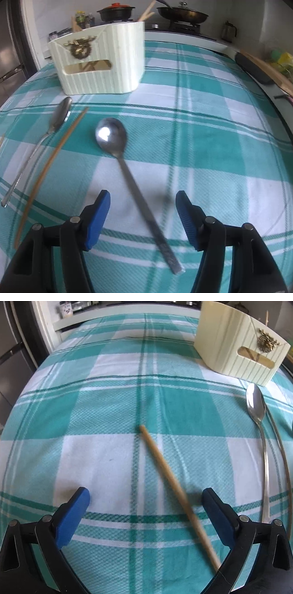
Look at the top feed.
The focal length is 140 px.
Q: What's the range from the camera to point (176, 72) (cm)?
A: Looks like 29.0 cm.
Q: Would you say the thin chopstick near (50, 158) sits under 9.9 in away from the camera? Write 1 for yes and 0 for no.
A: 1
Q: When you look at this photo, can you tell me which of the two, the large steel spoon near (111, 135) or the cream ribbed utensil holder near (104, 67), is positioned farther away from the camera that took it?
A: I'd go with the cream ribbed utensil holder.
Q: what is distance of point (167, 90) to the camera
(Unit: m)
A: I'd estimate 0.235 m.
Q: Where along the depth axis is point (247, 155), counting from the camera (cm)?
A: Close to 15.3 cm.
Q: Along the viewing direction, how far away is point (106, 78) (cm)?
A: It's about 20.3 cm away.
